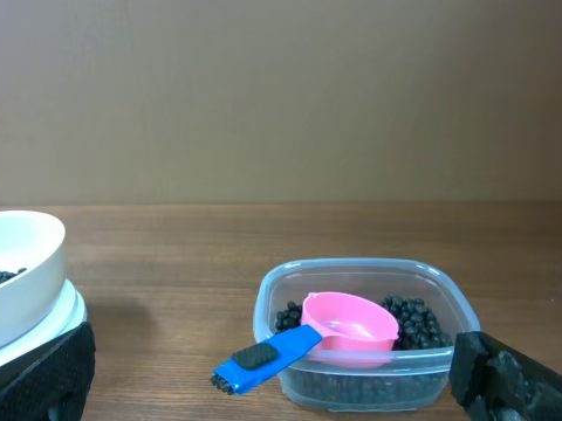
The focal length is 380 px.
| closest to lens, pixel (12, 290) or pixel (27, 222) | pixel (12, 290) |
| pixel (164, 287) range from camera (cm) | 43.8 |
| estimated depth of pixel (273, 59) (cm) | 54.5 |
| more remote of pixel (75, 225) and pixel (561, 276) | pixel (75, 225) |
| pixel (406, 198) depth estimate (cm) | 63.6 |
| pixel (164, 287) ↔ pixel (27, 222) distance (cm) | 15.7 |
| 3D dist pixel (273, 59) to pixel (561, 276) (cm) | 46.1 |
